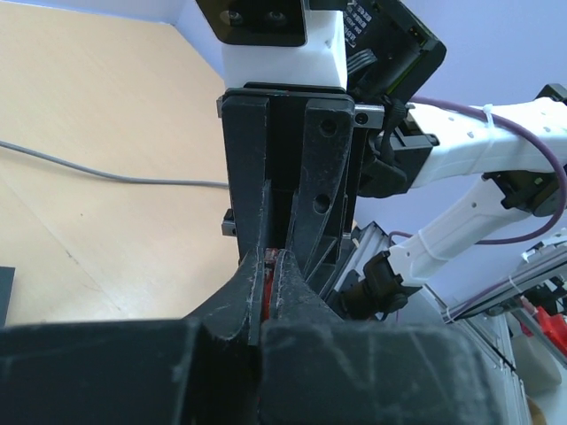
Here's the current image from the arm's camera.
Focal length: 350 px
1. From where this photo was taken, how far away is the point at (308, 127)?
14.2 cm
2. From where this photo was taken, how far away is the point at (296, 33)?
13.8 cm
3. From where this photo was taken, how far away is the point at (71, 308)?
35.3 cm
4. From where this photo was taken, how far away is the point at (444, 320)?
85.0 cm
